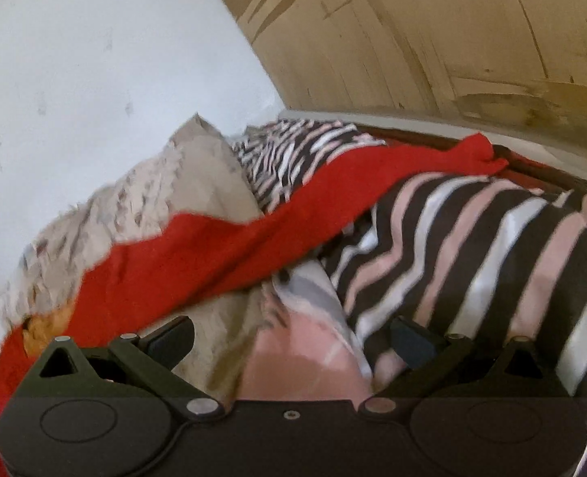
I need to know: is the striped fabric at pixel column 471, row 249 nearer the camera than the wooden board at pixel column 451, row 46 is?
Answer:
Yep
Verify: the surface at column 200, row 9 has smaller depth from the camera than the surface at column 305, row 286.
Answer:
Nope
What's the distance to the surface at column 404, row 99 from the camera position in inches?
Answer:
21 inches
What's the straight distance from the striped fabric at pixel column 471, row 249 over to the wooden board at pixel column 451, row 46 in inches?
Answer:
15 inches
